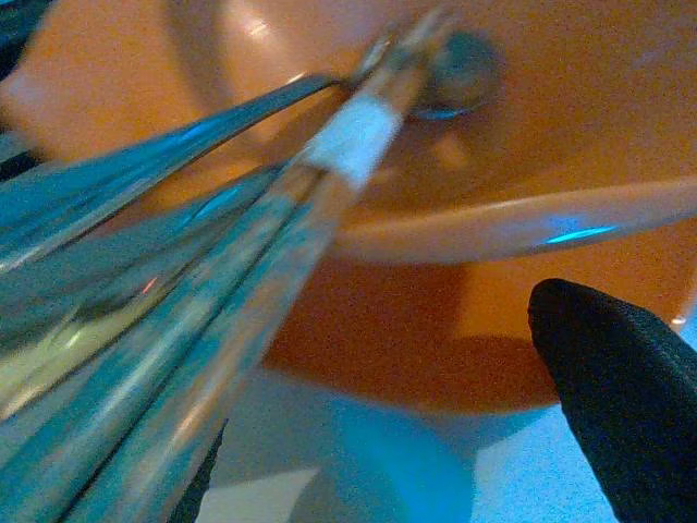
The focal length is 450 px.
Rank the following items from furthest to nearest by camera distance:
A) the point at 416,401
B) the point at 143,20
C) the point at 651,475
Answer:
the point at 143,20 > the point at 416,401 > the point at 651,475

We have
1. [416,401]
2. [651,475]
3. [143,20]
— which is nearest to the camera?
[651,475]

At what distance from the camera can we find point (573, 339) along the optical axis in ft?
0.266

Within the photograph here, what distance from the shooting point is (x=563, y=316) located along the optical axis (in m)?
0.083

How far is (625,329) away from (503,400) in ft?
0.094

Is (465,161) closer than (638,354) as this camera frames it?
No

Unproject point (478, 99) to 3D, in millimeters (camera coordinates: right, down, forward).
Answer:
(40, -49, 133)

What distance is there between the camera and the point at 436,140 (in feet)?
0.441

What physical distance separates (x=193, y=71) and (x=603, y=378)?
0.133m

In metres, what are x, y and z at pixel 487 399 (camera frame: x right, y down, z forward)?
(0.028, 0.028, 0.089)

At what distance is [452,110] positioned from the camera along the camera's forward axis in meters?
0.134

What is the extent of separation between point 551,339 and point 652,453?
0.088ft

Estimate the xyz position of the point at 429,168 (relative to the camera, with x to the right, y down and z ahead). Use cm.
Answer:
(2.4, -2.8, 13.3)

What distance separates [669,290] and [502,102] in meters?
0.070

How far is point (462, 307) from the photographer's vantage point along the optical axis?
0.101 metres

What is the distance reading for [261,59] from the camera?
14.2cm

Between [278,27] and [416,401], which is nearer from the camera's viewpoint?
[416,401]

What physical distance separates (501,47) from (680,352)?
0.103 metres

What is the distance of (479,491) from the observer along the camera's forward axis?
0.104m

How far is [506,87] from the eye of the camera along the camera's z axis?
0.131m

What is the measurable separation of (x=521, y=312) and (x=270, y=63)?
108 millimetres

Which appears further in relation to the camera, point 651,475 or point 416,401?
point 416,401

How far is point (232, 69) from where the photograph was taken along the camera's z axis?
0.456ft
